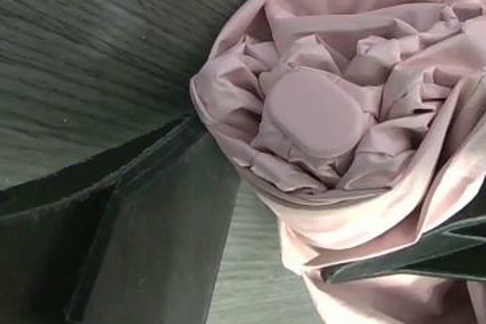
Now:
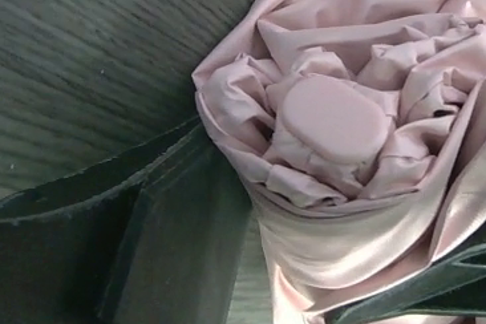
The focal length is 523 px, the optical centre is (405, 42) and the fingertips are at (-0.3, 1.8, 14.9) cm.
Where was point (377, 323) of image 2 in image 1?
[370, 279]
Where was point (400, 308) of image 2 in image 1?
[392, 268]
